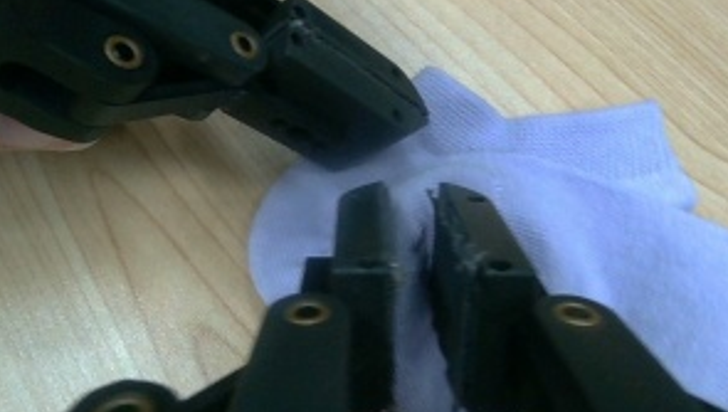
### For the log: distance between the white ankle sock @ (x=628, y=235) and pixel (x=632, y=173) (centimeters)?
2.0 centimeters.

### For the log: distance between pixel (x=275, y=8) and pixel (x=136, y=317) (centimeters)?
7.3 centimeters.

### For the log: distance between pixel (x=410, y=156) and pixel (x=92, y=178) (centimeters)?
7.9 centimeters.

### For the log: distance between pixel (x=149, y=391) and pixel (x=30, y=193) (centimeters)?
9.4 centimeters.

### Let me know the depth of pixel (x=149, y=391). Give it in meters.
0.059 meters.

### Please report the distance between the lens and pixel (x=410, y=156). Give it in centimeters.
11.6 centimeters.

